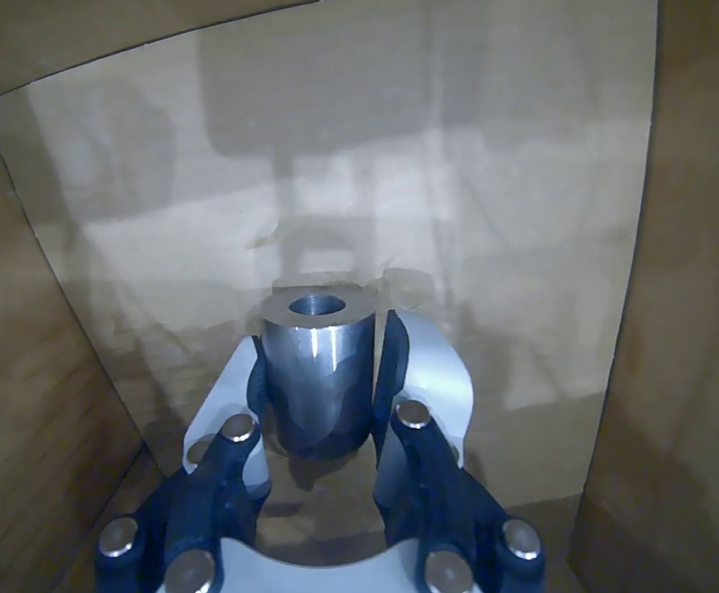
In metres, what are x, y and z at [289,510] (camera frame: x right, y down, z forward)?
(-0.037, 0.111, 0.168)

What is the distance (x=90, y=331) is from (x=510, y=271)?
174 millimetres

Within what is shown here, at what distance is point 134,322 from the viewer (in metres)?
0.136

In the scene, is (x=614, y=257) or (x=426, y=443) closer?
(x=426, y=443)

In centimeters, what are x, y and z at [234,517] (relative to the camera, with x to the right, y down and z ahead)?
(-2.6, 4.7, 6.7)

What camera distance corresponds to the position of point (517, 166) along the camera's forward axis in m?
0.127

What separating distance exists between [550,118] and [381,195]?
0.211 ft

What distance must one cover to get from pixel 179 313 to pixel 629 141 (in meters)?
0.182

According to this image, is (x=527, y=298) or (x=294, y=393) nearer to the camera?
(x=294, y=393)

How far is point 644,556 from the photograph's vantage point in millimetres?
147

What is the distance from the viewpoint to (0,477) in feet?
0.285

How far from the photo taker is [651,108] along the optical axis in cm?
12.5

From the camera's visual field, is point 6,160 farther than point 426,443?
Yes

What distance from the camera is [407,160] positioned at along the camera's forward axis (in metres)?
0.123

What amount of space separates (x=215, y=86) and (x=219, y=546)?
0.417ft

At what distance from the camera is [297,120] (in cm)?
11.6

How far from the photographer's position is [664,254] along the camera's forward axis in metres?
0.131

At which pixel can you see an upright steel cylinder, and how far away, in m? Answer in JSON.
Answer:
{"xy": [316, 385], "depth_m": 0.100}
